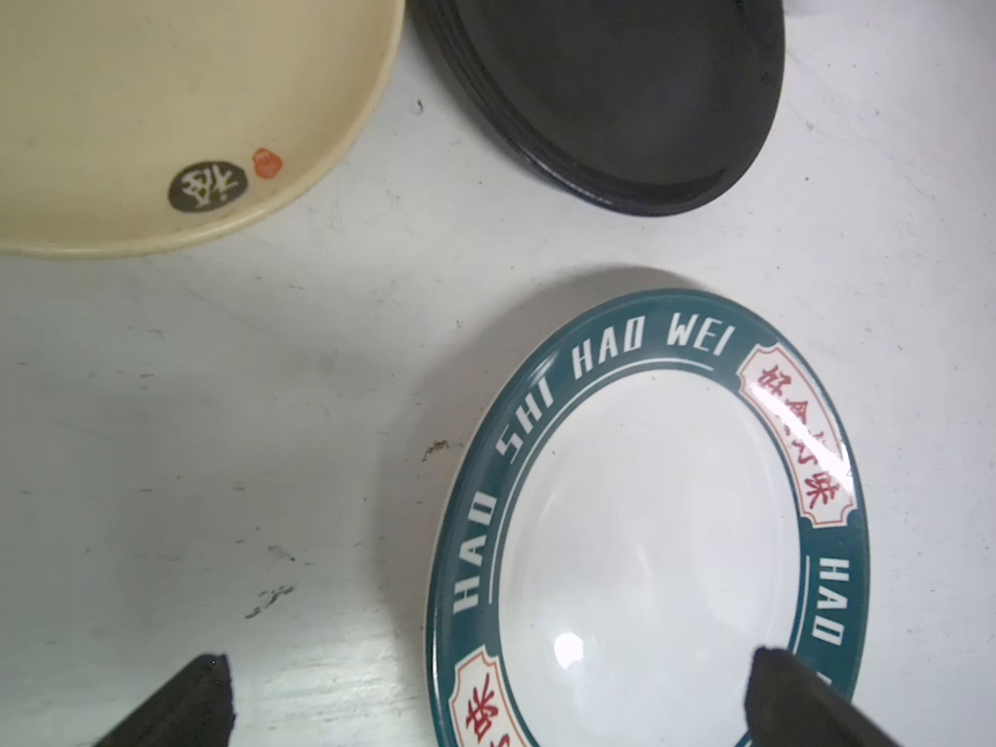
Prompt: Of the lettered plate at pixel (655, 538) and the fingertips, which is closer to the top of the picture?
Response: the lettered plate at pixel (655, 538)

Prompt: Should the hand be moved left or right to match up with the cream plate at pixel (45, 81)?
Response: left

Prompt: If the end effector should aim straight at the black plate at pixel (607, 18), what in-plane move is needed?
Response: right by 42 mm / up by 109 mm

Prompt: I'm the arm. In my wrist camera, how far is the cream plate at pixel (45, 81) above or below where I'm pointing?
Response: up by 90 mm

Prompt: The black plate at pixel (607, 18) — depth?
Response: 186 mm

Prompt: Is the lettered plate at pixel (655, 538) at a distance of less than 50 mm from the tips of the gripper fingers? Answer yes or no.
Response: no

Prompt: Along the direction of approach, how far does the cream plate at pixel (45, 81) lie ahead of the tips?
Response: 75 mm

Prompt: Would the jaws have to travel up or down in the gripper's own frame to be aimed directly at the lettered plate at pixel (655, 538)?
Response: down

